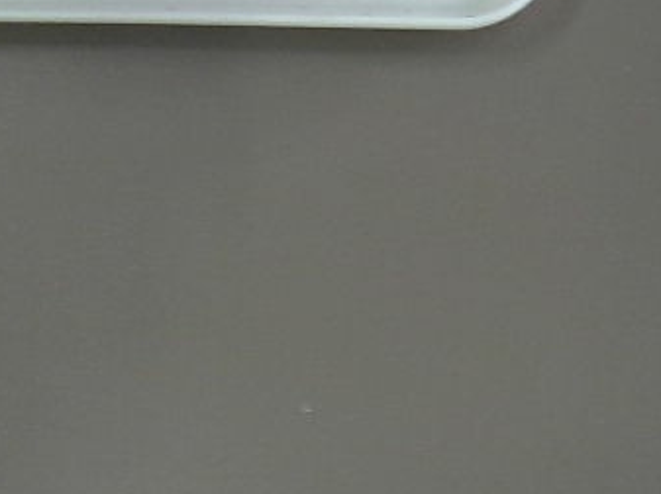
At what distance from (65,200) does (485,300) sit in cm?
16.3

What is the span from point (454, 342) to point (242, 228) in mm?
89

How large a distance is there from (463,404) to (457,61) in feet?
0.40

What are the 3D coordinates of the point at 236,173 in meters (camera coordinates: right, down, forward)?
(-0.034, -0.027, 0.343)

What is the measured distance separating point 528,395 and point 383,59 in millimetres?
131

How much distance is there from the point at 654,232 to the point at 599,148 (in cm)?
3.5

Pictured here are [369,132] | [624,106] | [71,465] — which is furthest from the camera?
[71,465]

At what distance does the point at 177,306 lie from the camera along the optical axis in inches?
13.68

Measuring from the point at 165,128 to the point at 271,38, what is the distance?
0.170 ft

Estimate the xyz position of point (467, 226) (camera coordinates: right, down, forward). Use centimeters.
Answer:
(4.9, -0.7, 32.3)

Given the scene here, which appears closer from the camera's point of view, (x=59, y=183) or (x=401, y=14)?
(x=401, y=14)

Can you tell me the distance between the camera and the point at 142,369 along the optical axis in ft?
1.15

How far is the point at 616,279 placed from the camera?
1.017 feet

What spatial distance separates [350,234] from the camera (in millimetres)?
333

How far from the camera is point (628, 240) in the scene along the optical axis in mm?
309

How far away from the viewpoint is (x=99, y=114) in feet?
1.17

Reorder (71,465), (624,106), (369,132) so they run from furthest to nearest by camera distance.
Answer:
(71,465)
(369,132)
(624,106)

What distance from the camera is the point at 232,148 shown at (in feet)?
1.13

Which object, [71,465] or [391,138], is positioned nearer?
[391,138]

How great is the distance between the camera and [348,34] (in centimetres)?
33.4

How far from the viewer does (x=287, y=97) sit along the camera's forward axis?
339mm

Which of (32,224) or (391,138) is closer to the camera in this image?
(391,138)

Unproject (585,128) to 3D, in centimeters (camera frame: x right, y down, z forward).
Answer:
(8.9, -4.2, 31.4)
